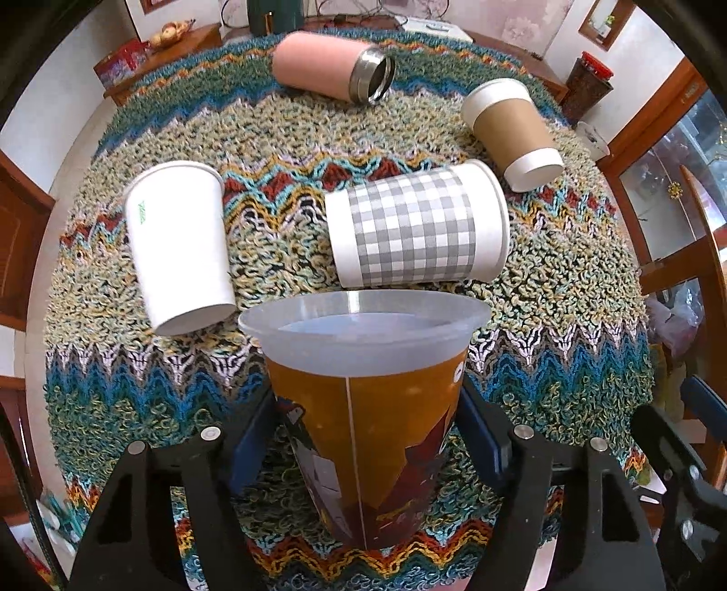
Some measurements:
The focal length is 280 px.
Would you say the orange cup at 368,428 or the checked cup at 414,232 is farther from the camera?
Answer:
checked cup
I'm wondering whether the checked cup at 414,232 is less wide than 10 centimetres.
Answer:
yes
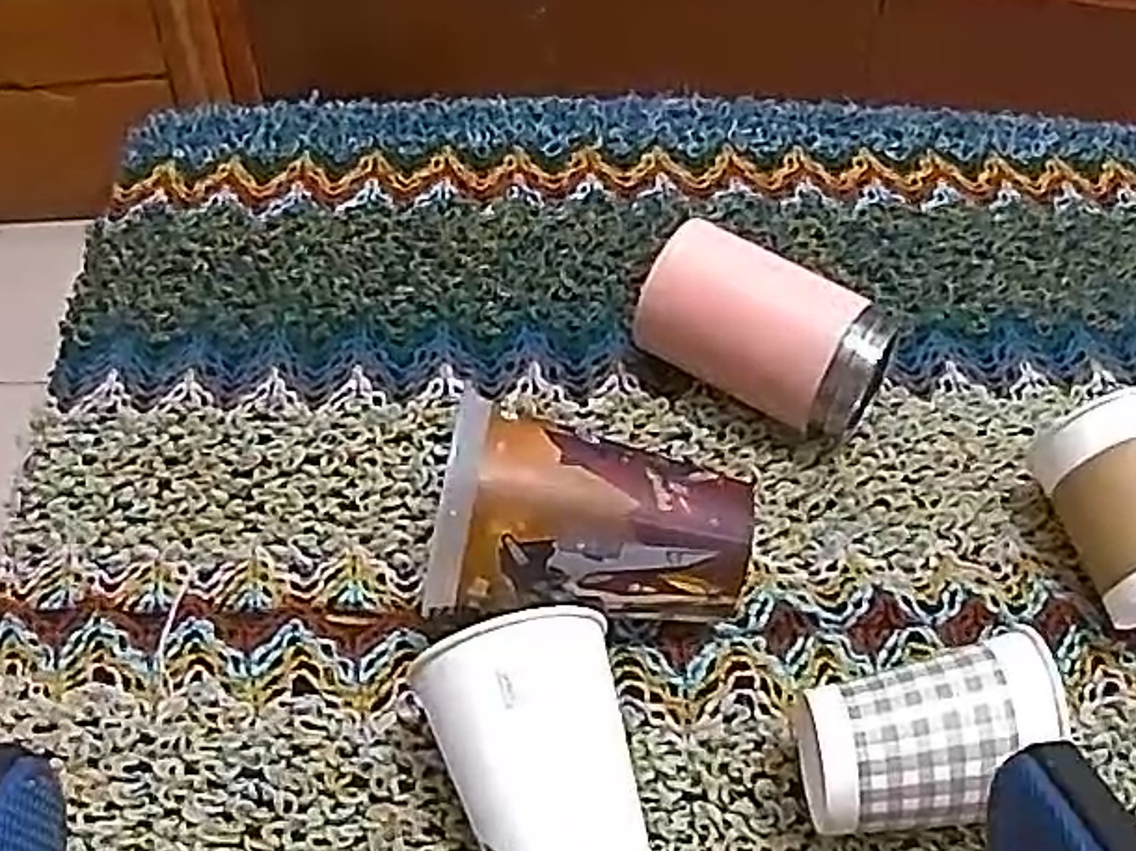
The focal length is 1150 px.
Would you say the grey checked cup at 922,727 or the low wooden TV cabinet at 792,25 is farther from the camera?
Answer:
low wooden TV cabinet
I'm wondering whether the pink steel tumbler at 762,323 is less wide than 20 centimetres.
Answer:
yes
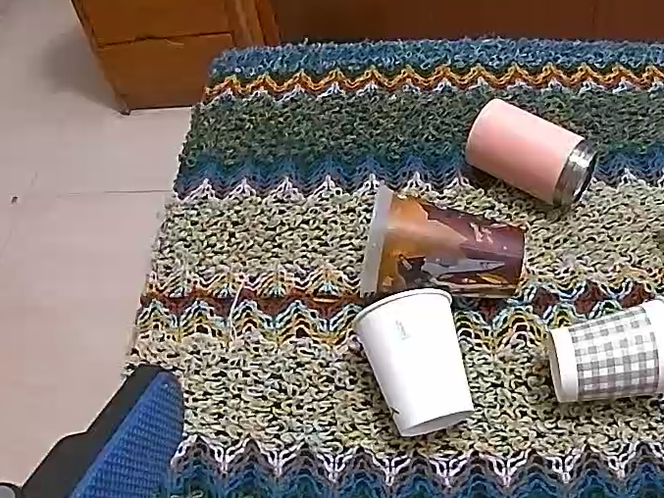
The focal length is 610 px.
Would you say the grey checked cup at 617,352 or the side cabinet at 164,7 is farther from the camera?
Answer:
side cabinet
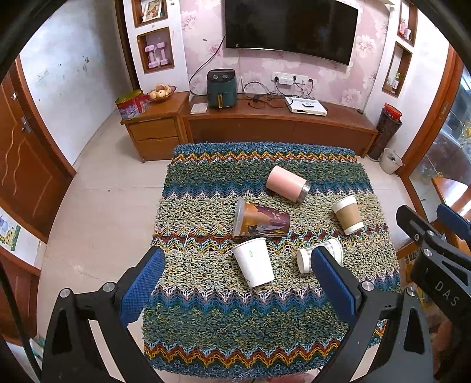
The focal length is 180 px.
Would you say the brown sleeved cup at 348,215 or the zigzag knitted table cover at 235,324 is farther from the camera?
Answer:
brown sleeved cup
